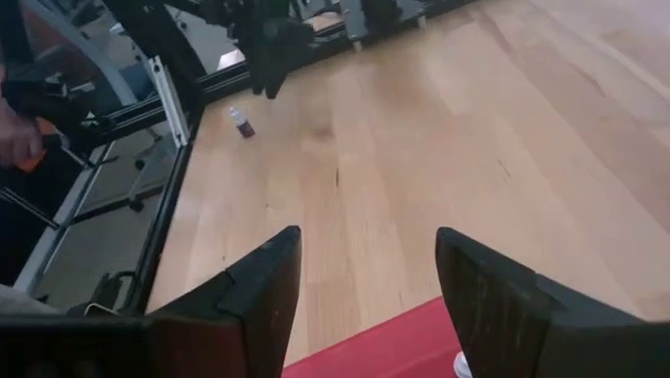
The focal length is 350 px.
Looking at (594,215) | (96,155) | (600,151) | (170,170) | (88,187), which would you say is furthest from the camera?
(96,155)

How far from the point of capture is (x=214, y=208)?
0.45 m

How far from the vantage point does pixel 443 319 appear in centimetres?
21.8

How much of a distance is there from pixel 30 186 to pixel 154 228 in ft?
7.67

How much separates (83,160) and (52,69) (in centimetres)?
123.8

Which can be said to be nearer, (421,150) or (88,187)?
(421,150)

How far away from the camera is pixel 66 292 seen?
1.79m

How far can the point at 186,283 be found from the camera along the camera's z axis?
385 millimetres

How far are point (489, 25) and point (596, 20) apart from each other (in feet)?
0.42

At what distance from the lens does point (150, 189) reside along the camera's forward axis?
83.20 inches

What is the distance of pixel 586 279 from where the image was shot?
0.818 feet

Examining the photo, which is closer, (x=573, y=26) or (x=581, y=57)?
(x=581, y=57)

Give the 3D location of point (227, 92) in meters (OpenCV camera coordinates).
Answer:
(-0.195, -0.175, 0.642)

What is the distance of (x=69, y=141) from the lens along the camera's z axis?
676mm

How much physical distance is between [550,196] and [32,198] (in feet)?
8.96

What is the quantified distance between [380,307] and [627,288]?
17.4 cm

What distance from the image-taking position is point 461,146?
37.1 cm

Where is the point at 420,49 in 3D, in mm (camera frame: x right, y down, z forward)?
(127, -206, 520)

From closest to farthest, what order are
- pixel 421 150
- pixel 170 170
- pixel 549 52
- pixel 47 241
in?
pixel 421 150, pixel 549 52, pixel 170 170, pixel 47 241

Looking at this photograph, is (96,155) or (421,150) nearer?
(421,150)

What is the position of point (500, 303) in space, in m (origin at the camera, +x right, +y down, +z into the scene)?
(0.033, 0.023, 0.069)

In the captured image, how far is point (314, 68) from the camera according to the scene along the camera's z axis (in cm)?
59.6

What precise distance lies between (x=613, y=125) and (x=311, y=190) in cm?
30.5
